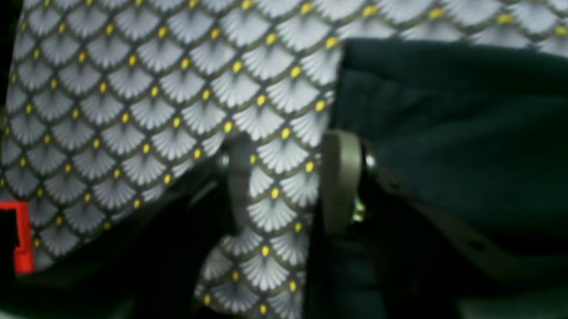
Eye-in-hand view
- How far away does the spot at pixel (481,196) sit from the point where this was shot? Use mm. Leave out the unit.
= 144
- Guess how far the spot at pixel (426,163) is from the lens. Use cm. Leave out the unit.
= 14.9
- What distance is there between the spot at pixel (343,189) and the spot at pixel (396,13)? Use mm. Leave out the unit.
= 128
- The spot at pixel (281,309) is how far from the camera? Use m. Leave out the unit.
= 0.165
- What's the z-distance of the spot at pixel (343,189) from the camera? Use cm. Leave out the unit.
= 9.0
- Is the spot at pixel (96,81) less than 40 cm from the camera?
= yes
